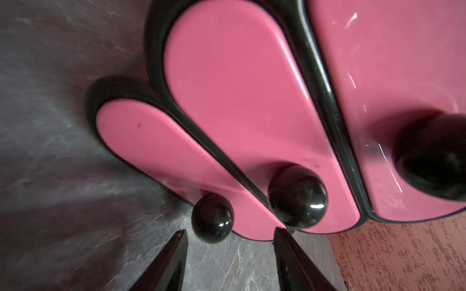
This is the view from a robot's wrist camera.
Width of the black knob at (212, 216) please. The black knob at (212, 216) has a width of 2.9 cm.
